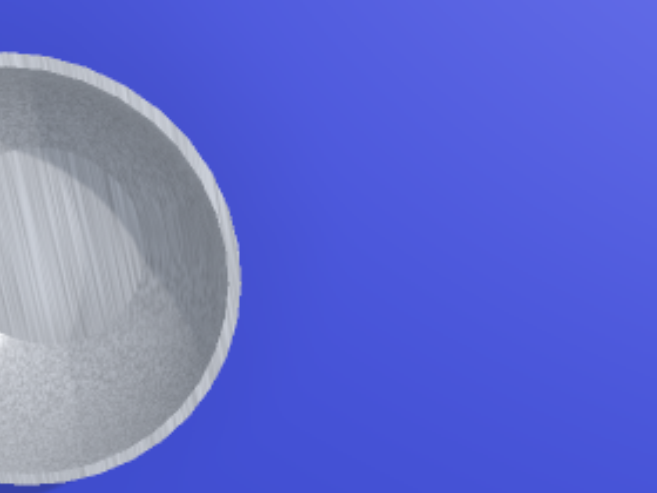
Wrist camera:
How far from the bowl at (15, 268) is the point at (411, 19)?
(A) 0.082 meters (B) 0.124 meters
(B)
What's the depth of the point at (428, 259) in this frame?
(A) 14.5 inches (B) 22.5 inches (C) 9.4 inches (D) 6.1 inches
(C)
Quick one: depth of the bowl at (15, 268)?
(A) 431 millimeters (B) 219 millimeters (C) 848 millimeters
(B)
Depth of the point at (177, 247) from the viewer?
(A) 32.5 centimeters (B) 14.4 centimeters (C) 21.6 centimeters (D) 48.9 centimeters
(C)
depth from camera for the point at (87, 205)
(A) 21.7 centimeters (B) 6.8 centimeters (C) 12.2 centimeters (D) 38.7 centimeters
(A)
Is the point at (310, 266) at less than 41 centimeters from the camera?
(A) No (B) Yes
(B)
